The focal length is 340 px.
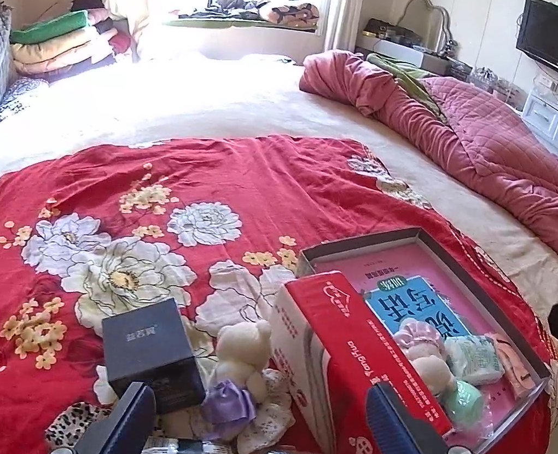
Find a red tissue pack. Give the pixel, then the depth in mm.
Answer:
[371,369], 222 mm

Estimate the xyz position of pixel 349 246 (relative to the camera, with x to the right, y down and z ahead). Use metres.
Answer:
(0.094, 0.024, 0.442)

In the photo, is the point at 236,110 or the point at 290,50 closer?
the point at 236,110

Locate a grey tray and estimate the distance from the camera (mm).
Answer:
(425, 241), 486 mm

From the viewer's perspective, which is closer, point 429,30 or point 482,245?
point 482,245

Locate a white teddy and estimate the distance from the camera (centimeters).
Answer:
(242, 347), 25.2 centimeters

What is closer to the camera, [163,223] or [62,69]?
[163,223]

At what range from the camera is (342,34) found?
106.18 inches

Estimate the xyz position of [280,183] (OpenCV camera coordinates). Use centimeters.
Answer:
(0.3, -7.7, 59.6)

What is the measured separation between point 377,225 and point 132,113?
0.741m

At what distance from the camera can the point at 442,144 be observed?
0.833 meters

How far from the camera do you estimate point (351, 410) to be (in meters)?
0.201

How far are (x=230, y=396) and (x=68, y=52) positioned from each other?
1.859 meters

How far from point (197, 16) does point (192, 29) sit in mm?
190

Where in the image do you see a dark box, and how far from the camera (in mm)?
(152, 347), 240 mm

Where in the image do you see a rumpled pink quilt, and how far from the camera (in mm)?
[513,166], 731 mm

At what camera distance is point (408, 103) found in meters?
0.957

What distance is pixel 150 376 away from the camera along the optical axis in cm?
22.5

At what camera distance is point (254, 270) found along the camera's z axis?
0.400 metres

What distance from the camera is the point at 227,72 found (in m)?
1.383

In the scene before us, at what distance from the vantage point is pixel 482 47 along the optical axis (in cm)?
212.7

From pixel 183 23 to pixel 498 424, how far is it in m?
3.050

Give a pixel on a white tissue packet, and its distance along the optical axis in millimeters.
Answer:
[475, 359], 305 millimeters
